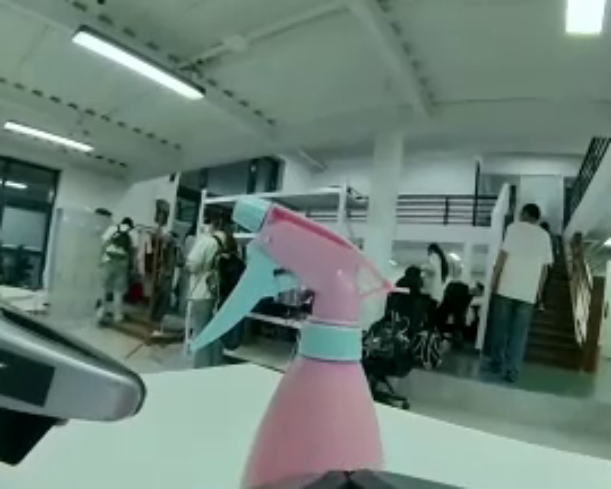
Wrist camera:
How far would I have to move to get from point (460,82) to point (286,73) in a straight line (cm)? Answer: Around 142.6 centimetres, point to point.
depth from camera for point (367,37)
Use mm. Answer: Close to 2301 millimetres.
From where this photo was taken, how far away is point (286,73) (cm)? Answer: Maybe 287.9 centimetres.
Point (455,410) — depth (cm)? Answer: Point (455,410) sits about 243.0 centimetres away.
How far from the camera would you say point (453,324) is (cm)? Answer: That's 372.0 centimetres.
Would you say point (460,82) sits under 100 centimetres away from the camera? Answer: nope
